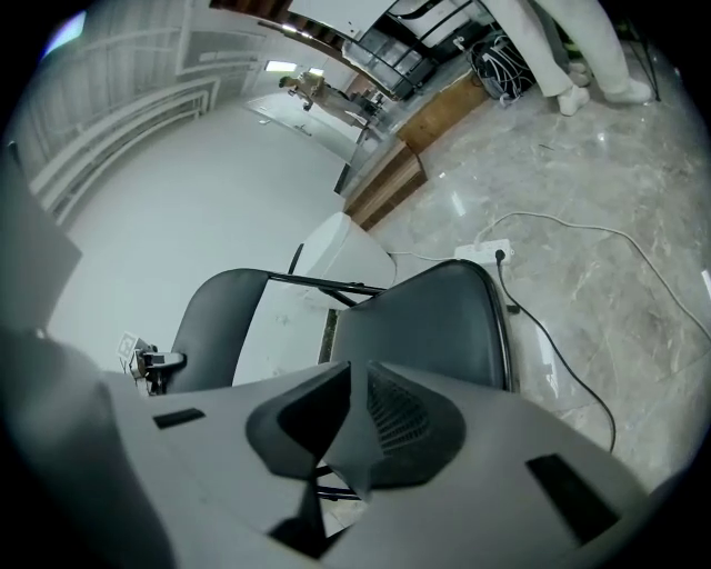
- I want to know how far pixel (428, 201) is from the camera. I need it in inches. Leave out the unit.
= 38.5
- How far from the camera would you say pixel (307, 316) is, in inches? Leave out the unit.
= 50.3
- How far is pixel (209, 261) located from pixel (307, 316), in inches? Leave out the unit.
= 33.2
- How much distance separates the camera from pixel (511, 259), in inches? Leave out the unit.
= 18.2
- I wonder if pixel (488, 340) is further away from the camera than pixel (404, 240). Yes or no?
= No
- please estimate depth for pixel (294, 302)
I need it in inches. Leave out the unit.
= 49.5
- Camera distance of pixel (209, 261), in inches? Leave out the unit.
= 38.8
